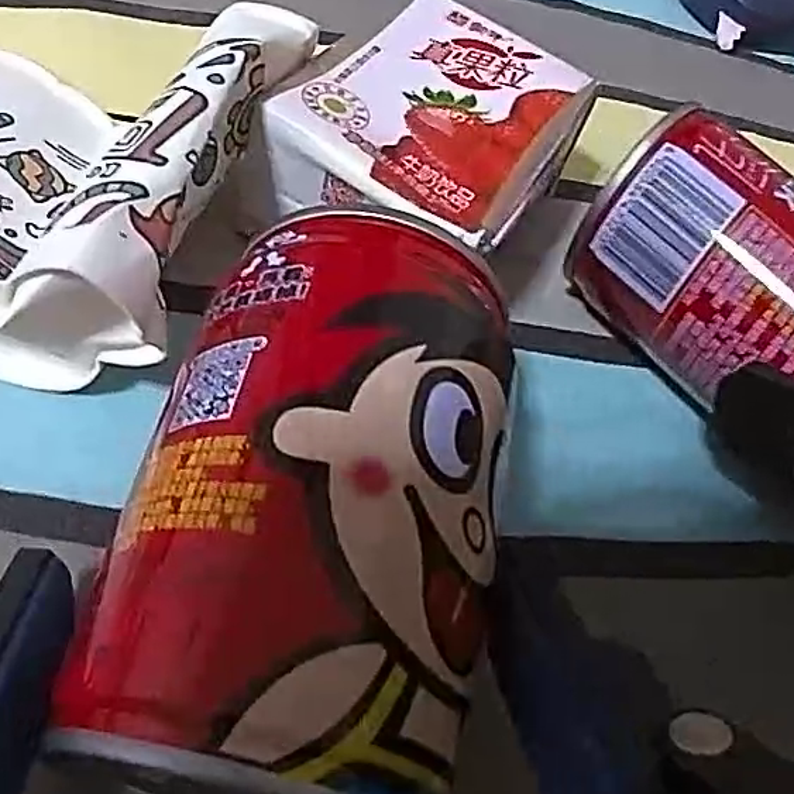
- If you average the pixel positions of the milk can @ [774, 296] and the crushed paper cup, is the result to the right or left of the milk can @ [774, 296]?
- Left.
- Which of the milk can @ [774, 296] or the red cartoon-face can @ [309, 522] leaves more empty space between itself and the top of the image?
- The red cartoon-face can.
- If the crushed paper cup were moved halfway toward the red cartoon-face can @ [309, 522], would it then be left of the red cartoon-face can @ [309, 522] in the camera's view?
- Yes.
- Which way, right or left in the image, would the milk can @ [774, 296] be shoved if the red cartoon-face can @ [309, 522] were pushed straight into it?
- Right.
